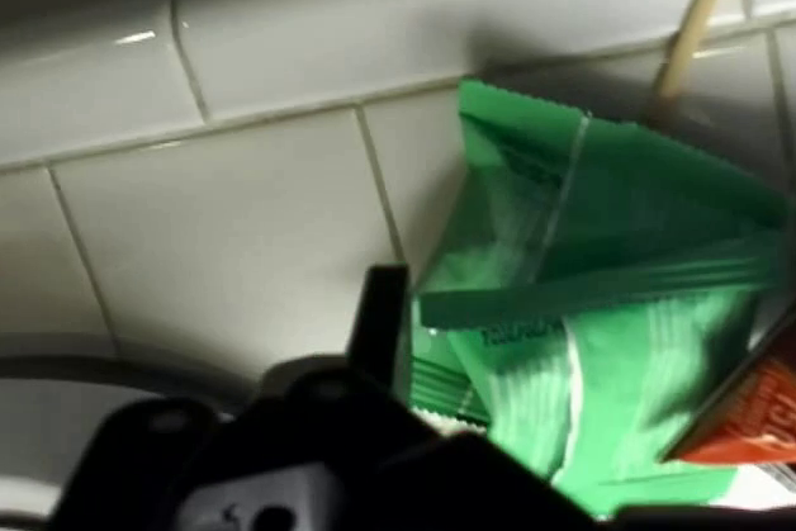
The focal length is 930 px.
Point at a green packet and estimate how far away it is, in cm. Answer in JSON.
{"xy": [603, 266], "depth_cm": 22.3}
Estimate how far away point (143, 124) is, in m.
0.280
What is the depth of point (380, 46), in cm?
24.9
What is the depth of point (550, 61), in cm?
23.7
